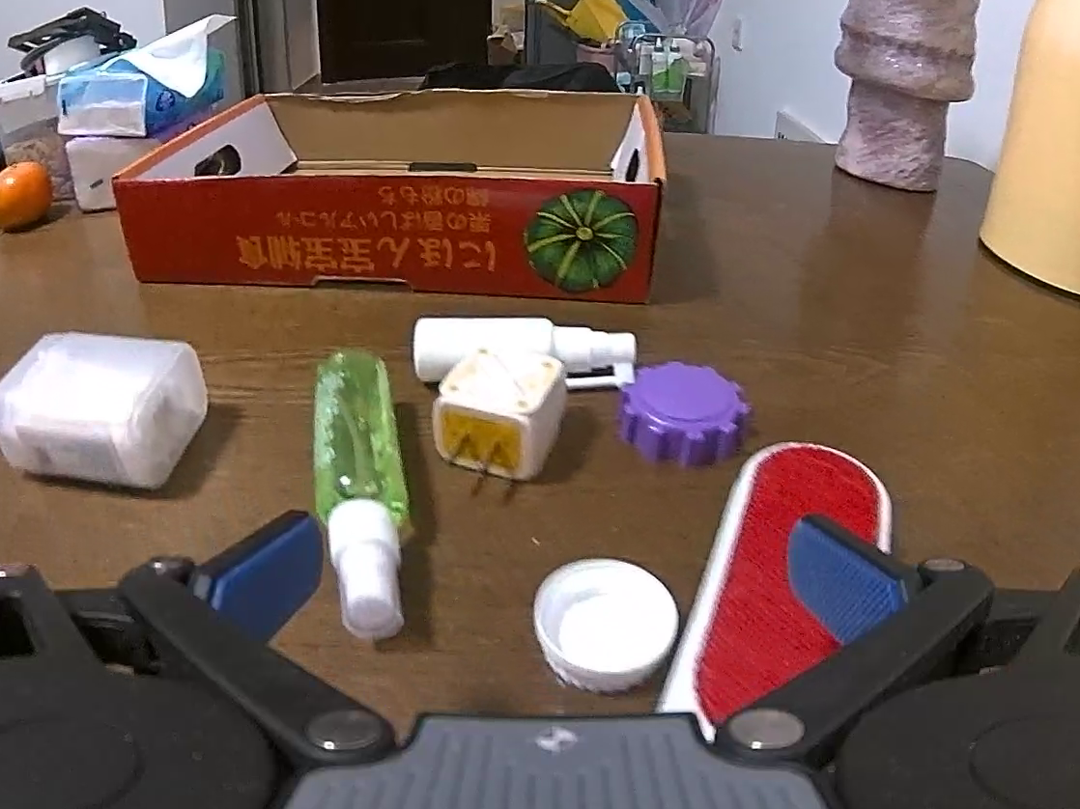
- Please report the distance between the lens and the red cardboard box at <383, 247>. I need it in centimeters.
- about 38.2 centimeters
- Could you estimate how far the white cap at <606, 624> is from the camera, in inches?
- about 7.8 inches
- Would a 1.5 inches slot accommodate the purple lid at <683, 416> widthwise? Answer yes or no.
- no
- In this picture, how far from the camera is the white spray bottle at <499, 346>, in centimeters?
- about 30.7 centimeters
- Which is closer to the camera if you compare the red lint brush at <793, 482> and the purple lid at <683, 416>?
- the red lint brush
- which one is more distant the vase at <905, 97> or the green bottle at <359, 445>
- the vase
